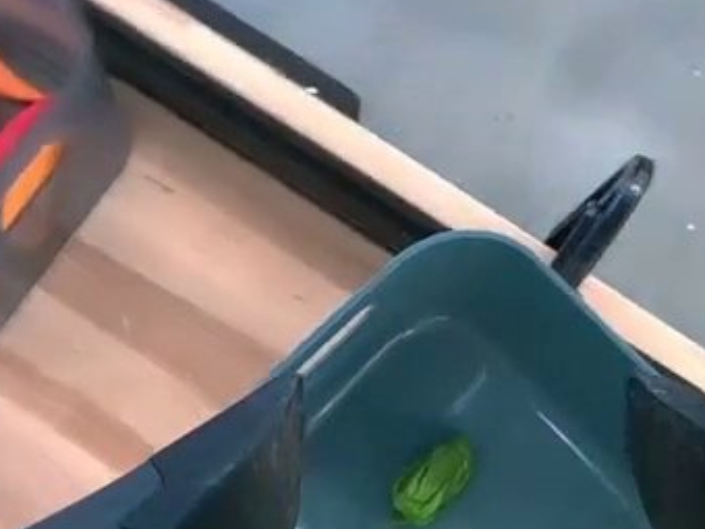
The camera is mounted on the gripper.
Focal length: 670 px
Compute the distance from the fingertips to the teal bin at (453, 362).
~18.7 centimetres
